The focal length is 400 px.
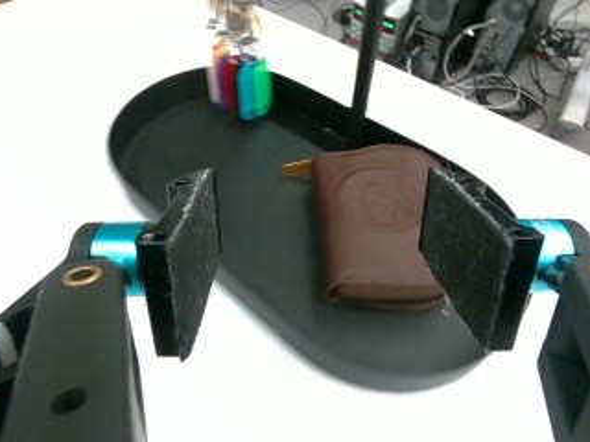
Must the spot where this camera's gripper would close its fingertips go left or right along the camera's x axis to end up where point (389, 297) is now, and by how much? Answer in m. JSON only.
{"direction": "right", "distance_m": 0.043}

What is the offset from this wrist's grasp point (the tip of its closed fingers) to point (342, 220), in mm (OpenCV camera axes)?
(20, -7, 119)

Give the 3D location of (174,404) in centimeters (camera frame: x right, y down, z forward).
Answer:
(-5.9, 9.0, 19.5)

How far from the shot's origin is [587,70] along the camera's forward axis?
4.619 feet

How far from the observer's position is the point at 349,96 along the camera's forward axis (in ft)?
1.22

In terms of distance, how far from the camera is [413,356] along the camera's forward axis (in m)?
0.21

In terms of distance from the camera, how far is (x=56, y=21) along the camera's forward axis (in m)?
0.44

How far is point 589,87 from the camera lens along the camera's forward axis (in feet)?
4.46

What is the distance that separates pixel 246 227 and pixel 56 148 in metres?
0.17

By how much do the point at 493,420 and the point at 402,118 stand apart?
24.2 centimetres

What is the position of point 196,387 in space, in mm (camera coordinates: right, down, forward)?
(-50, 84, 200)

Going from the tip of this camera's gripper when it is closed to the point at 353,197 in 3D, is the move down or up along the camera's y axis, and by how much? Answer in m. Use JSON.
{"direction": "up", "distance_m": 0.020}

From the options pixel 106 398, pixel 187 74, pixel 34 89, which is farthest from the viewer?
pixel 34 89

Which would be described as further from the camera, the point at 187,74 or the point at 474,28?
the point at 474,28

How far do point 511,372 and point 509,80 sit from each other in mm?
1524

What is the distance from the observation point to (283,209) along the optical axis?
273mm

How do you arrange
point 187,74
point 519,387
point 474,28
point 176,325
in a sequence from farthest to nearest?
point 474,28 → point 187,74 → point 519,387 → point 176,325

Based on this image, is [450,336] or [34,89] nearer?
[450,336]

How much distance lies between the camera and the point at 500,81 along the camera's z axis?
4.774 feet

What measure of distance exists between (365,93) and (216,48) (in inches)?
4.52

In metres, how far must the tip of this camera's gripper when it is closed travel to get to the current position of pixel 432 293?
0.12

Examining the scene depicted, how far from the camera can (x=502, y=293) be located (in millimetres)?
81

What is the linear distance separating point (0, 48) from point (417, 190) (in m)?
0.44

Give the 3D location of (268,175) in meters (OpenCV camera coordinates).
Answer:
(-0.020, -0.033, 0.292)

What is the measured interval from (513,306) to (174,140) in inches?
11.09

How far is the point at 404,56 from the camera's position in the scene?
1.43 m

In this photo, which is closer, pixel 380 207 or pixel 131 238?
pixel 131 238
